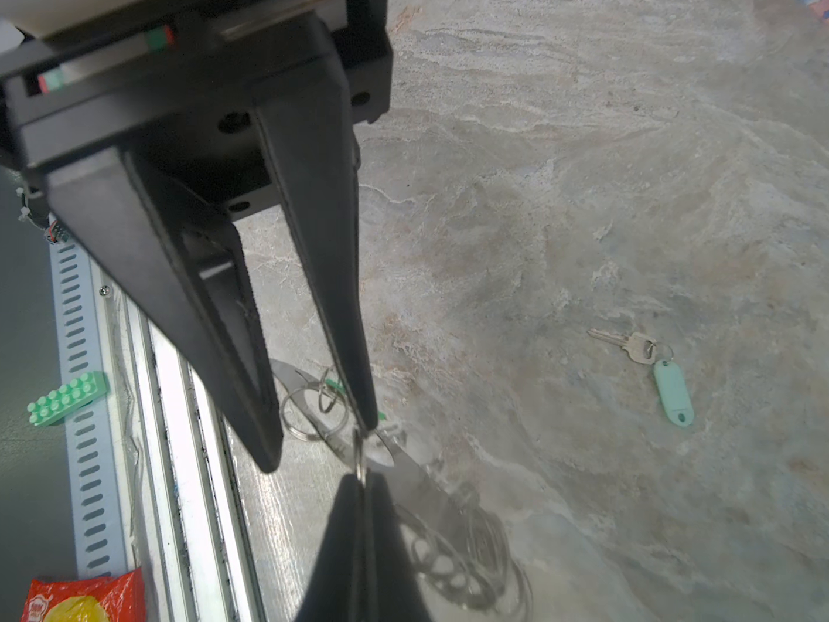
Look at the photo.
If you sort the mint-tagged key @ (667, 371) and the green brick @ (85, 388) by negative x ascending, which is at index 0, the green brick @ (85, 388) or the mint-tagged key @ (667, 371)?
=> the mint-tagged key
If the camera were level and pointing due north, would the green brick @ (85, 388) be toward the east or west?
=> west
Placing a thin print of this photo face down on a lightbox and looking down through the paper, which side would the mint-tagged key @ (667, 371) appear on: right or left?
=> left
